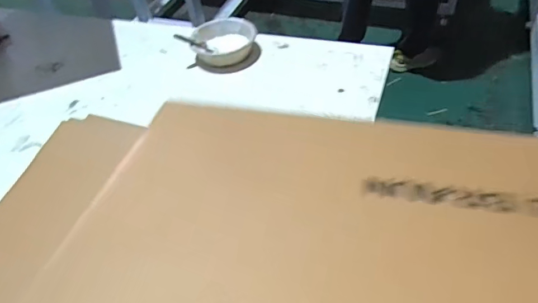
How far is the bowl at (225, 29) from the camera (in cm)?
132.4
